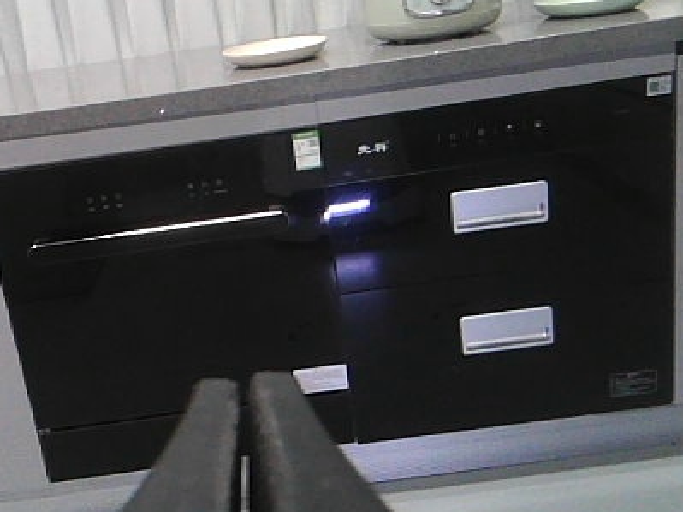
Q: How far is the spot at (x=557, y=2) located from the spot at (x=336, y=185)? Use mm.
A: 533 mm.
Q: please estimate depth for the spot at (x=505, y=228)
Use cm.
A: 151.8 cm.
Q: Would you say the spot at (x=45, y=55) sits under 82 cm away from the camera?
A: Nope.
